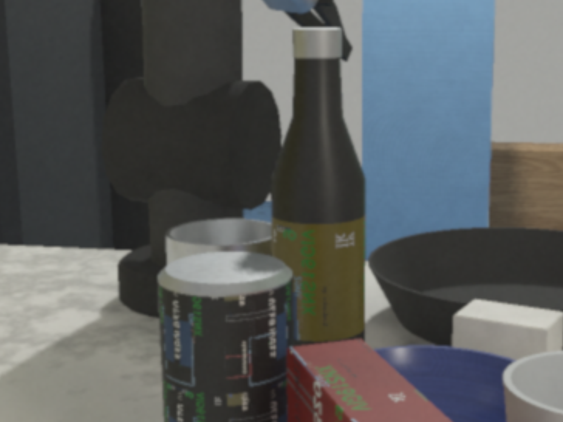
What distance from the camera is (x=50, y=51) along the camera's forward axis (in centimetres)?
168.2

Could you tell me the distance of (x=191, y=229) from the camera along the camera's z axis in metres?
0.71

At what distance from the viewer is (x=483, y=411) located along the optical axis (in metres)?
0.58

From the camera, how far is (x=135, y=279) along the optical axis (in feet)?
2.62

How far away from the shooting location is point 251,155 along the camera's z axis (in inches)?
31.30

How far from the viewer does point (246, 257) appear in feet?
1.66

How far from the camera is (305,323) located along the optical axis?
620mm

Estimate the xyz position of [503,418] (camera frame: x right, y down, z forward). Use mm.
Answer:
(129, 120, 573)

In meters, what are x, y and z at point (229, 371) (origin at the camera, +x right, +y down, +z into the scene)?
(-0.024, 0.075, 0.466)

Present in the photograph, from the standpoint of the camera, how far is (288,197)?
0.61 meters
